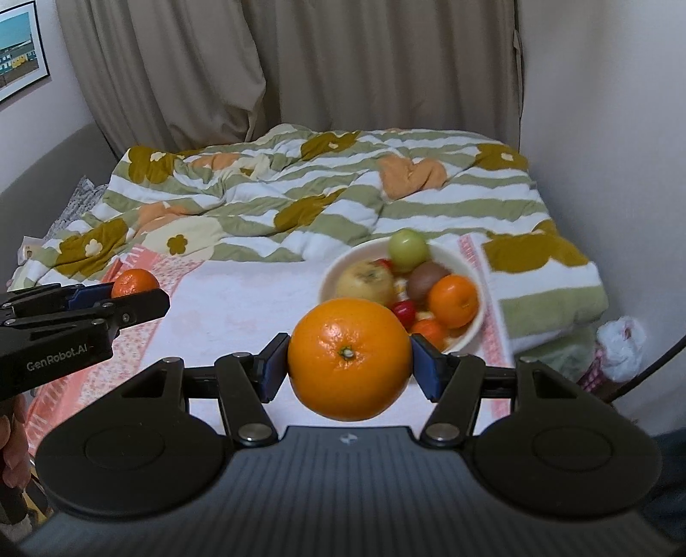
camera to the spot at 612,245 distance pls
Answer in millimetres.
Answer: Approximately 634 millimetres.
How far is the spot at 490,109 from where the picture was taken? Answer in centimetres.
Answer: It's about 124.7 centimetres away.
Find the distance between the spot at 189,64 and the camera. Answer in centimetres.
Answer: Looks like 109.0 centimetres.
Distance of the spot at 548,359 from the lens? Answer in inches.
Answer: Roughly 20.9 inches from the viewpoint.
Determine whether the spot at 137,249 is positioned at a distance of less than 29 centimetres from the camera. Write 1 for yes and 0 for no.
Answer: 0
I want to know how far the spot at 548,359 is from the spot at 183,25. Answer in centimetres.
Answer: Close to 173.0 centimetres.
